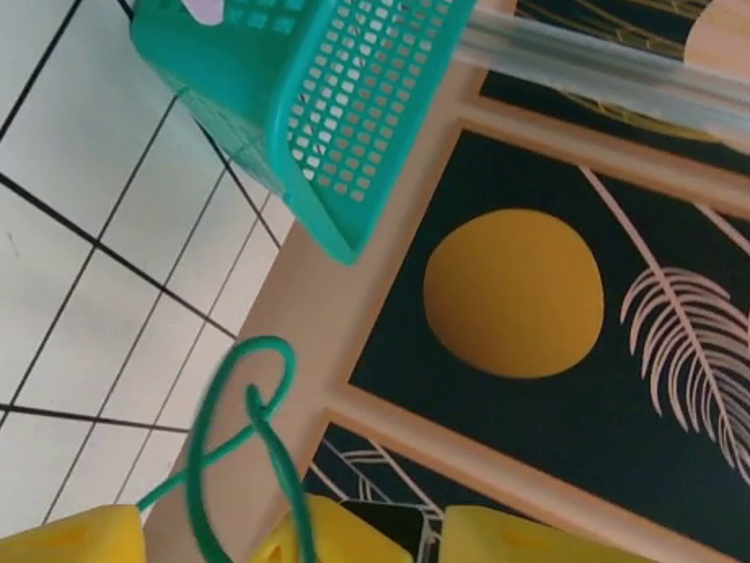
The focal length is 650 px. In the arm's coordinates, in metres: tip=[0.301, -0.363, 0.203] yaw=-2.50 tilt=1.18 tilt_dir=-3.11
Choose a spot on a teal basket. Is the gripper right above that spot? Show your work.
Teal basket: pixel (315, 26)
Going straight down, the gripper lands: left of the picture
Gap right in the picture ≈ 0.178 m
Gap up in the picture ≈ -0.056 m
Picture right, in the arm's axes = (cos(yaw), sin(yaw)) = (cos(-2.50), sin(-2.50)) = (-0.801, -0.598)
Picture up, in the arm's axes = (-sin(yaw), cos(yaw)) = (0.598, -0.801)
Move = gap right × picture right + gap up × picture up = 0.178 × (-0.801, -0.598) + (-0.056) × (0.598, -0.801) = (-0.176, -0.062) m
Target = tip + move = (0.301, -0.363) + (-0.176, -0.062) = (0.125, -0.425) m
Distance to move = √((-0.176)² + (-0.062)²) = 0.187 m
Lined up (within 0.02 m)? 0.187 ≥ 0.02, so no
